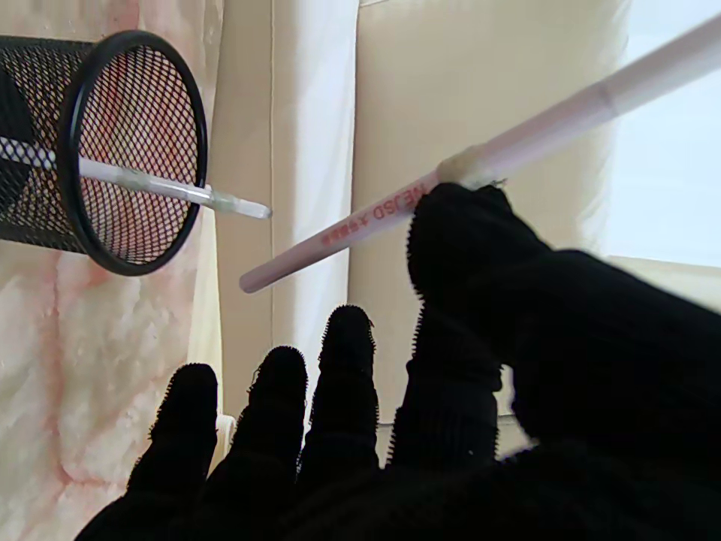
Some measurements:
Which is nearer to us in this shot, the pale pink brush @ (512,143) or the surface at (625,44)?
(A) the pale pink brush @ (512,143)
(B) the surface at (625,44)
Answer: (A)
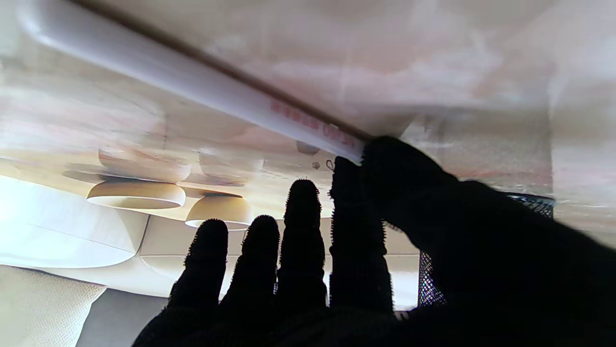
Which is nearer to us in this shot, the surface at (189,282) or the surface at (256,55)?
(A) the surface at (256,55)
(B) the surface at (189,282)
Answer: (A)
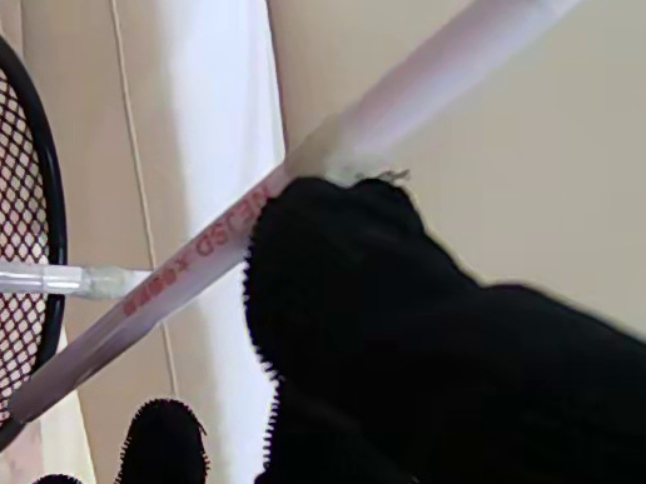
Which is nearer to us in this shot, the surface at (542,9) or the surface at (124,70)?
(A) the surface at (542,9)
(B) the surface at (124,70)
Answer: (A)
